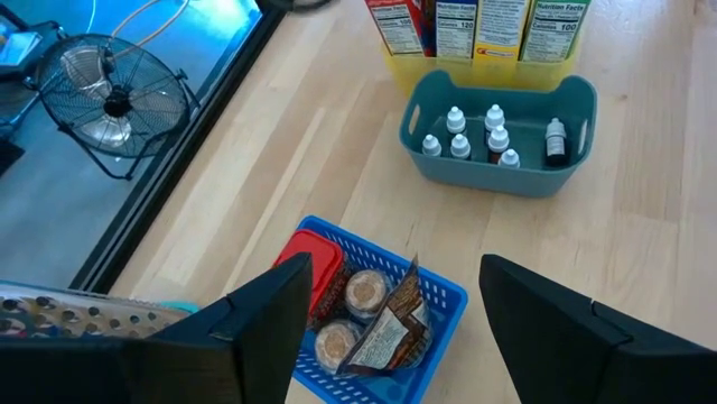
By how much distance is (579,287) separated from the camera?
0.944 feet

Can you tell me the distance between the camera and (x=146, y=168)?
1808 mm

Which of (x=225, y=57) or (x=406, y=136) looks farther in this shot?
(x=225, y=57)

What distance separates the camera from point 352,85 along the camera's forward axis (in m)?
0.46

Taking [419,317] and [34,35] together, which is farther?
[34,35]

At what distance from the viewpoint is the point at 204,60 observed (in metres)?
2.15

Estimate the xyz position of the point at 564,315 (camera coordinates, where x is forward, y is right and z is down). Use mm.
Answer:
(68, 38, 21)

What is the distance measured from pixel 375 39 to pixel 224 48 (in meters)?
1.99

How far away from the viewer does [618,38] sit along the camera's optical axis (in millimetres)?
386

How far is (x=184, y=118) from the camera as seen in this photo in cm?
165.7

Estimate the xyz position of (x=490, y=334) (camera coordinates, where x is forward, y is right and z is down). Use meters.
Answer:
(0.290, 0.103, 0.104)

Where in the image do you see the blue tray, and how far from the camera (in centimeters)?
(441, 297), 27.0 centimeters

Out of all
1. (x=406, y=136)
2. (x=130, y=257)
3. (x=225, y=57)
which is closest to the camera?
(x=406, y=136)

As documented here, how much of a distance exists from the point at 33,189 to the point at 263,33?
222.0 cm

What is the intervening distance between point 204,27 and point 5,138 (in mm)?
1368

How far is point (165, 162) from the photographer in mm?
473

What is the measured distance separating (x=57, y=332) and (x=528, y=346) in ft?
0.97

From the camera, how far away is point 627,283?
0.918ft
